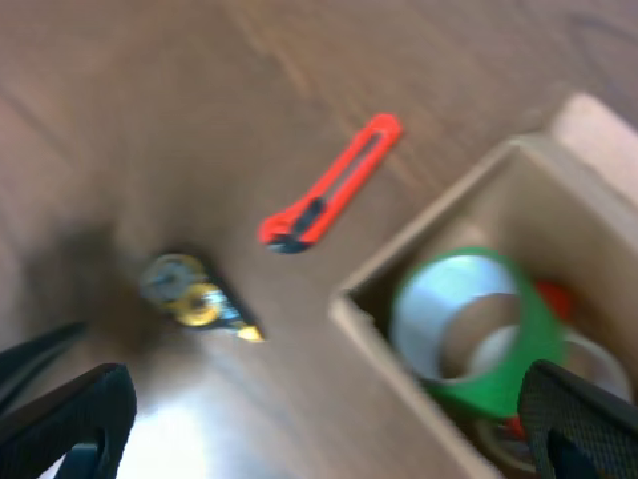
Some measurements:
fingertip approach offset of the red utility knife at column 294, row 228 = 227 millimeters.
lateral correction for the red utility knife at column 294, row 228 = Left.
